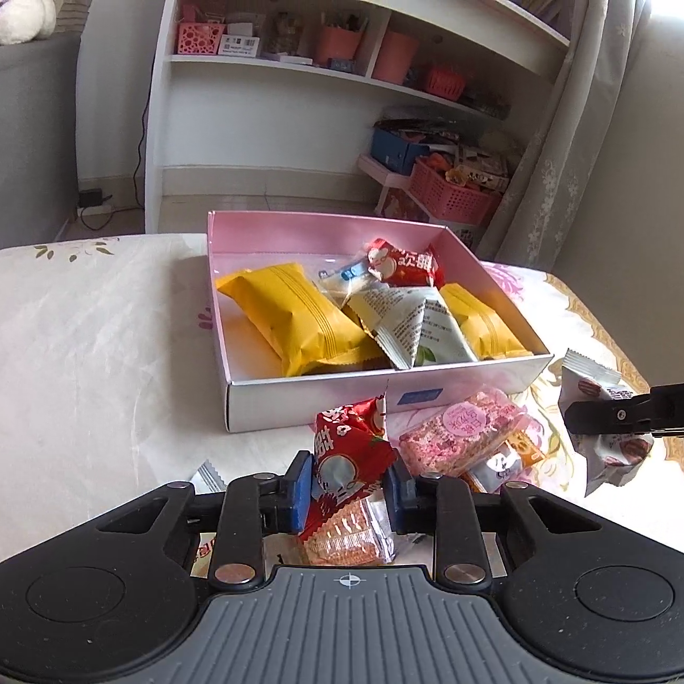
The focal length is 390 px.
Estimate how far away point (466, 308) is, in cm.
30.3
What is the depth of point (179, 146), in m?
0.932
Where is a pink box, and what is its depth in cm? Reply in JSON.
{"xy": [259, 400], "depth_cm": 21.0}
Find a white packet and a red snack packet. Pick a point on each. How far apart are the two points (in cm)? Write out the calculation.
White packet: at (411, 324), depth ≈ 24.5 cm
Red snack packet: at (399, 267), depth ≈ 32.1 cm
Offset across the image ≈ 5.6 cm
Depth offset = 32.1 - 24.5 = 7.6 cm
Total distance = √(offset across the image² + depth offset²) = √(5.6² + 7.6²) = 9.4 cm
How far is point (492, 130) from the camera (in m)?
0.976
